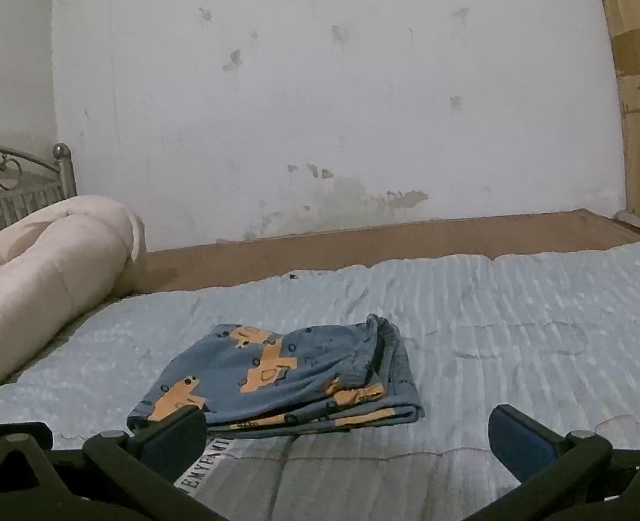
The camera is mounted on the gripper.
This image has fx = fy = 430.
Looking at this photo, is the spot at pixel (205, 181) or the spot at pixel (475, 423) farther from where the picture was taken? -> the spot at pixel (205, 181)
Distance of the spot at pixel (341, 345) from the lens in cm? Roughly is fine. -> approximately 38 cm
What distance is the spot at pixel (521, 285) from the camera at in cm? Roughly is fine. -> approximately 53 cm
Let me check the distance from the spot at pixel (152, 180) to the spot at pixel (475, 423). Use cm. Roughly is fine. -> approximately 171 cm
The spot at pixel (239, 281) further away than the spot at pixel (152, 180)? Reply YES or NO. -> NO
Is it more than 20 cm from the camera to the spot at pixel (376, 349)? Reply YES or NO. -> YES
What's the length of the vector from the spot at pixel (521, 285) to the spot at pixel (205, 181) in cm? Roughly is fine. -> approximately 138 cm
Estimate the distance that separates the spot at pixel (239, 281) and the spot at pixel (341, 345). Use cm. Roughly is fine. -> approximately 72 cm
